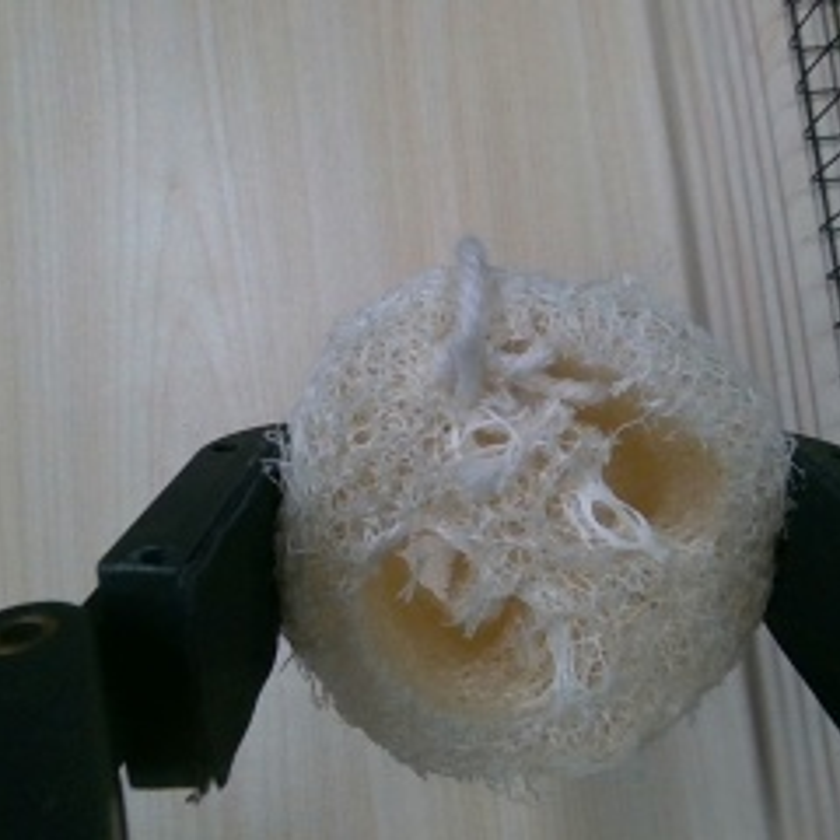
9 cm: is the pale loofah sponge wider than that?
A. No
B. Yes
A
How far off is the pale loofah sponge from whoever took this picture?
A. 7.3 cm
B. 1.7 cm
C. 3.6 cm
A
